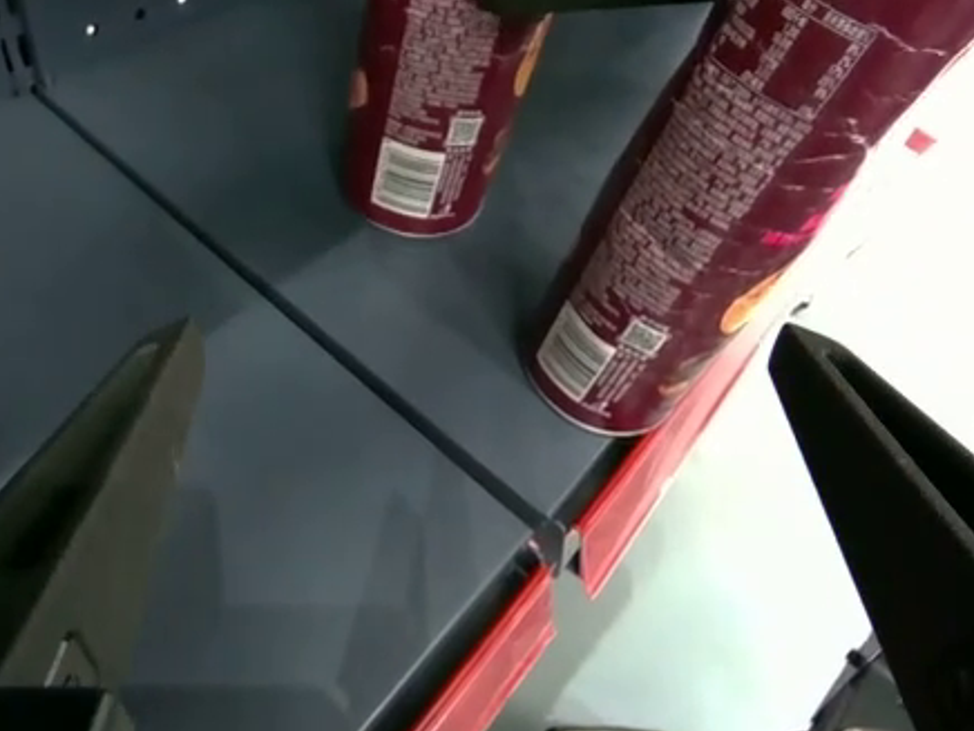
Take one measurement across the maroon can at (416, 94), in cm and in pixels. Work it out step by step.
True span ≈ 6.1 cm
Edges: (354, 84), (512, 111)
Span in pixels = √((512 - 354)² + (111 - 84)²) = 160 px
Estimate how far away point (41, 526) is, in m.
0.082
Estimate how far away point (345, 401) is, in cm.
26.4
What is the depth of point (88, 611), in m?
0.082
